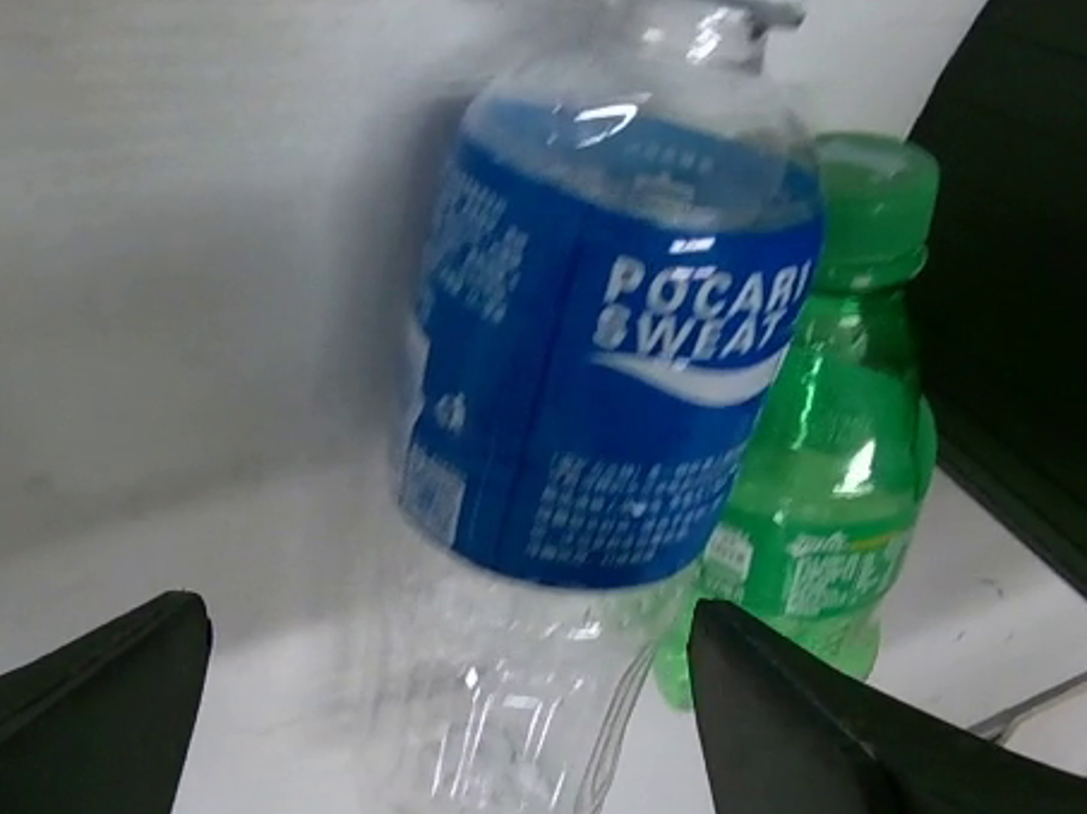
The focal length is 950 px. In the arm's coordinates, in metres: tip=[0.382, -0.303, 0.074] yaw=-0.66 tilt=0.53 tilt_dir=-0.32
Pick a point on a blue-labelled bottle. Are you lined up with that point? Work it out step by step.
Blue-labelled bottle: at (625, 248)
Spot straight below the gripper: (309, 423)
Error right in the picture: about 0.032 m
Error up in the picture: about 0.052 m
Picture right, in the arm's axes = (cos(yaw), sin(yaw)) = (cos(-0.66), sin(-0.66)) = (0.790, -0.613)
Picture up, in the arm's axes = (-sin(yaw), cos(yaw)) = (0.613, 0.790)
Move = error right * picture right + error up * picture up = 0.032 * (0.790, -0.613) + 0.052 * (0.613, 0.790) = (0.057, 0.021) m
New position = tip + move = (0.382, -0.303) + (0.057, 0.021) = (0.439, -0.282) m
Length of the move = sqrt(0.057^2 + 0.021^2) = 0.061 m
Lined up (within 0.02 m)? 0.061 >= 0.02, so no
